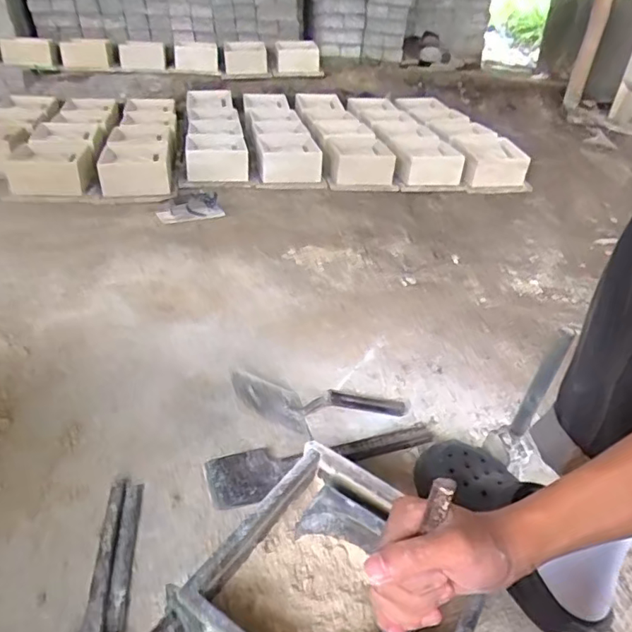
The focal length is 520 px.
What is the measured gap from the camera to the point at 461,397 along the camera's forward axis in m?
0.913

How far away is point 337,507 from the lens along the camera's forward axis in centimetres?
55.0

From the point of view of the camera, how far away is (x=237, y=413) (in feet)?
2.725

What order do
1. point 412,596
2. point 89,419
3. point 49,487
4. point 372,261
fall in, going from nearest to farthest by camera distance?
point 412,596 → point 49,487 → point 89,419 → point 372,261

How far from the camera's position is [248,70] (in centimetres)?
265.5

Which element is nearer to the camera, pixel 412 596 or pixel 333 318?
pixel 412 596

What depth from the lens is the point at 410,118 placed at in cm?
253.1

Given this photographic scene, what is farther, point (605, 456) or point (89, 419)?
point (89, 419)

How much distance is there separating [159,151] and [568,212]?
4.685ft

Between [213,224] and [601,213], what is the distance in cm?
144.6

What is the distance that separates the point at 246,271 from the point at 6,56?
145.0 centimetres

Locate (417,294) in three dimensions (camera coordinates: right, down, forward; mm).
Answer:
(244, -53, 1258)

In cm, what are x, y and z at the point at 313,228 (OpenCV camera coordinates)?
(-0.6, -25.3, 151.4)

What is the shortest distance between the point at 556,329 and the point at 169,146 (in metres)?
1.205

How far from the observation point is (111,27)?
6.597 ft

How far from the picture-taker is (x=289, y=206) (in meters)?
1.690

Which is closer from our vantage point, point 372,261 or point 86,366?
point 86,366

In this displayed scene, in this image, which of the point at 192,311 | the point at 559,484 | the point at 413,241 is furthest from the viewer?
the point at 413,241

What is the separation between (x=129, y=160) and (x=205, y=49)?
1400 mm

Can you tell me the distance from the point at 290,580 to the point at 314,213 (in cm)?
121.6

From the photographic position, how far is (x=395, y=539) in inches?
13.45

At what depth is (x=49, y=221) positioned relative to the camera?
4.320 ft

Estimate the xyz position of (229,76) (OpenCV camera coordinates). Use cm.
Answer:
(-42.5, -118.1, 258.3)
